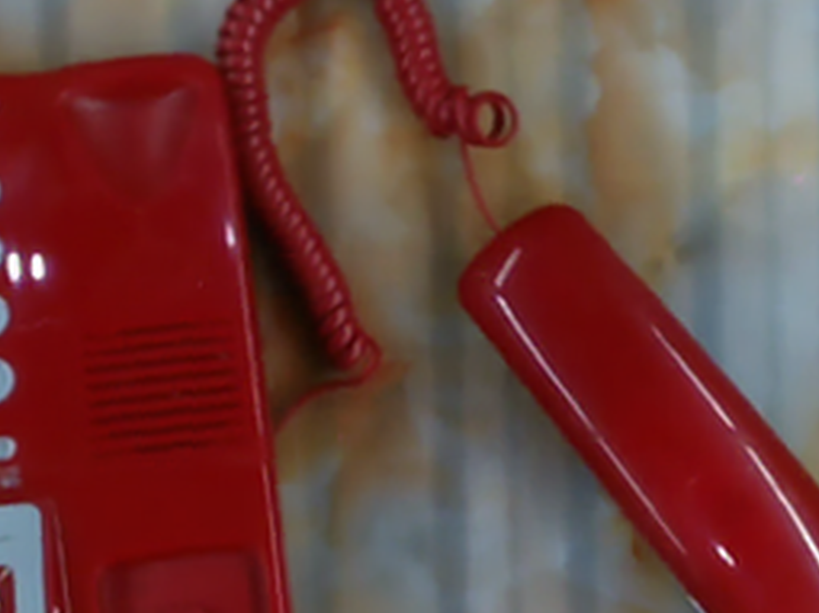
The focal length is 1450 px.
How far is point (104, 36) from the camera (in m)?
0.45
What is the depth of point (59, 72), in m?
0.43
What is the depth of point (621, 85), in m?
0.45
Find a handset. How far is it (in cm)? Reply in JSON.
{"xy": [794, 592], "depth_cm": 41.5}
